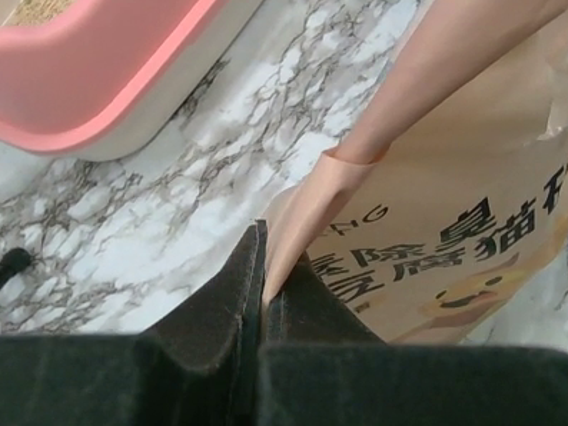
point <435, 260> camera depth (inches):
6.8
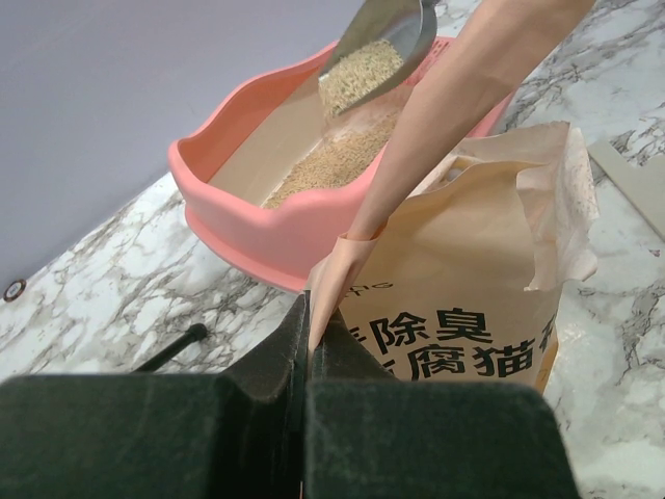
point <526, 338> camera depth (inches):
6.6
